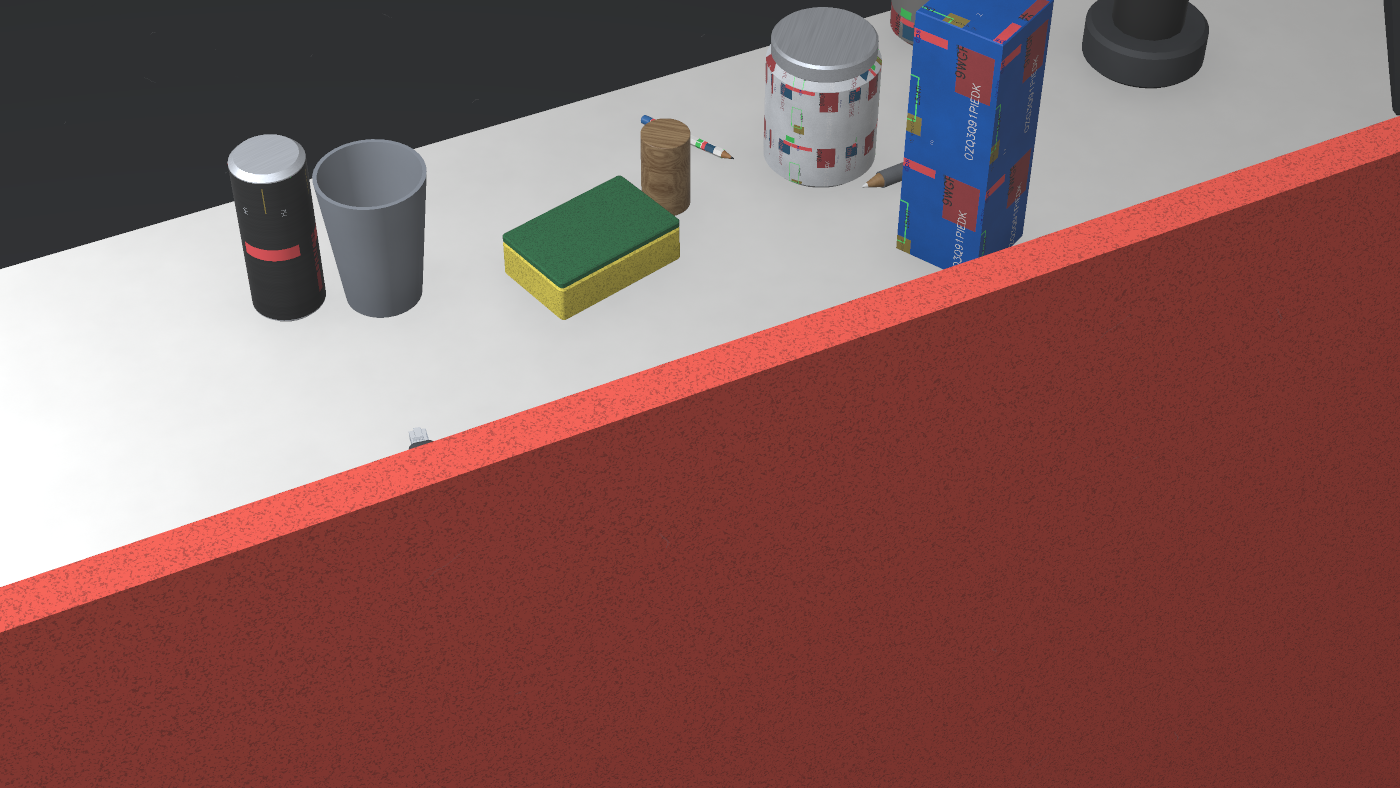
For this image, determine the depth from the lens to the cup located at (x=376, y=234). 5.1 feet
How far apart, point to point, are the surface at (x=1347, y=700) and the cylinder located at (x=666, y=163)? 2.2 feet
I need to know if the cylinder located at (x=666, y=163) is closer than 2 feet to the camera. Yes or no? no
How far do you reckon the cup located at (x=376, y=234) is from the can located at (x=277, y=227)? 0.2 feet
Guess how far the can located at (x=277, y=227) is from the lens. 5.1 feet
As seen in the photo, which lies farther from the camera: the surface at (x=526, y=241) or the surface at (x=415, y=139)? the surface at (x=415, y=139)
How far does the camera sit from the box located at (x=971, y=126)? 5.1 feet
